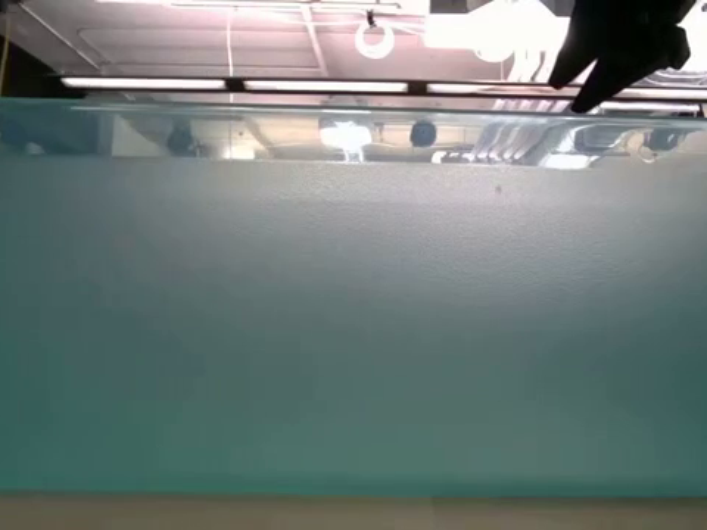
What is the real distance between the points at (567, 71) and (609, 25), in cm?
3.8
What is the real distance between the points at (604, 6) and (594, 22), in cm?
1.2
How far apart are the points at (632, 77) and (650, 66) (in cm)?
1.5
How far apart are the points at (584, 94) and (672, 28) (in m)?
0.085
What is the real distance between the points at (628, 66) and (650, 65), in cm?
1.7
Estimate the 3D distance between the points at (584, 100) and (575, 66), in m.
0.061
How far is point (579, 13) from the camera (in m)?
0.339
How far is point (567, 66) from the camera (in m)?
0.351
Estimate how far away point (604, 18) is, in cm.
33.2
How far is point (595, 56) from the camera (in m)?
0.342
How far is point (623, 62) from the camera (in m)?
0.390
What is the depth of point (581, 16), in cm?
34.0
